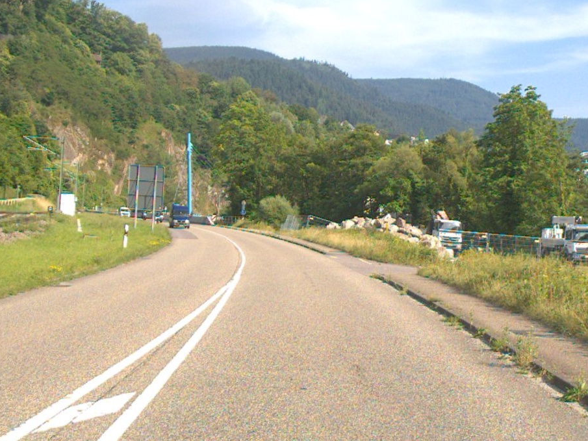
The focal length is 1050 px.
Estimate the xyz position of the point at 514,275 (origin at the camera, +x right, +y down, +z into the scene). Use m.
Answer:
(4.88, 1.17, 22.97)

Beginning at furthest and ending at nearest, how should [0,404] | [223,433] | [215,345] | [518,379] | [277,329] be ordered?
[277,329], [215,345], [518,379], [0,404], [223,433]

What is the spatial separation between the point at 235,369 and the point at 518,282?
10431 mm

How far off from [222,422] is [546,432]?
2566 mm

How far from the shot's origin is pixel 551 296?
18197 mm

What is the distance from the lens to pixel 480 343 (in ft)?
47.1

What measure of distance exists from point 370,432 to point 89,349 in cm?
611

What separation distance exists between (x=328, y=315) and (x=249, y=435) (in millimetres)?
10562

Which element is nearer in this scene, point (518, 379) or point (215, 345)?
point (518, 379)

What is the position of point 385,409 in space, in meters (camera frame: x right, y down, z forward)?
(0.81, 1.59, 9.20)

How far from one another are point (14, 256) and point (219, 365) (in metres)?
21.8

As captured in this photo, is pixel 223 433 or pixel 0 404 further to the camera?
pixel 0 404

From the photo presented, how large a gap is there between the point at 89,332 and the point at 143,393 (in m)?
5.63

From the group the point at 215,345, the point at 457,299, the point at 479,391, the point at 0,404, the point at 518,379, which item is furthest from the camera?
the point at 457,299

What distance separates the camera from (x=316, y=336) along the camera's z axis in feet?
49.4

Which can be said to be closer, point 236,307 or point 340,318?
point 340,318

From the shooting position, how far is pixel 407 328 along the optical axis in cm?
1633

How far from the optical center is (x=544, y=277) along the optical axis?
18.5 meters

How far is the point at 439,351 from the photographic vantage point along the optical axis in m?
13.4

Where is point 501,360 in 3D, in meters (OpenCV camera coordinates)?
(2.52, 1.62, 12.62)

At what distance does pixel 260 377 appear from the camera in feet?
36.2

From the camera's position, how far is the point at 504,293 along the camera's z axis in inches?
816

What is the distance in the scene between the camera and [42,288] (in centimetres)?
2420
